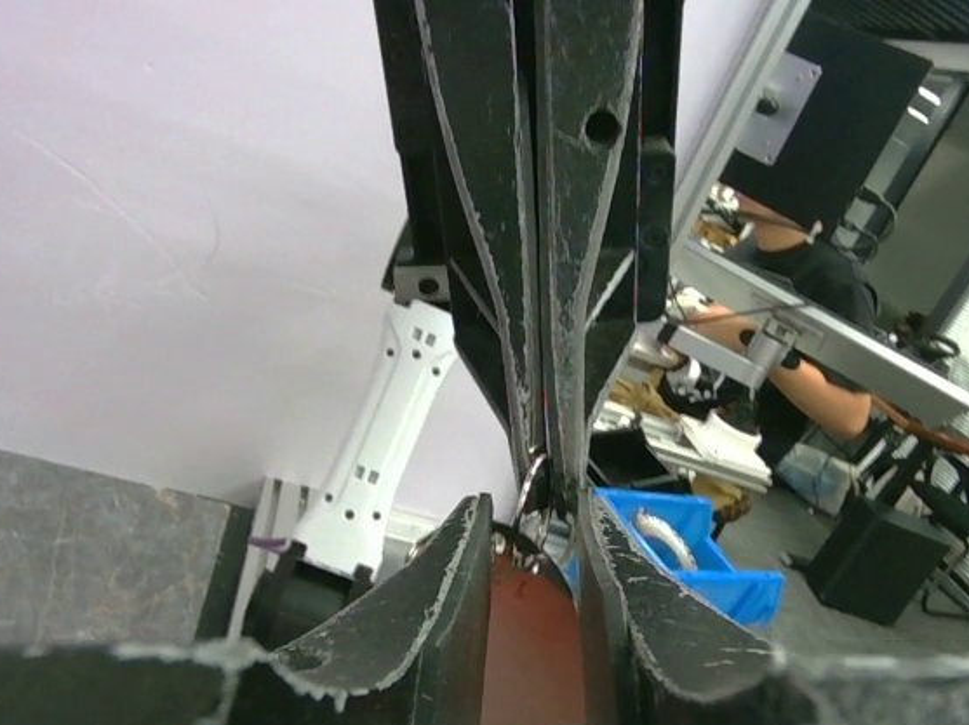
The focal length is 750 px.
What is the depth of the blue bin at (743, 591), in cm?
91.4
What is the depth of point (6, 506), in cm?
63.3
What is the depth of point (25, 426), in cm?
73.7
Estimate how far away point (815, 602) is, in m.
3.083
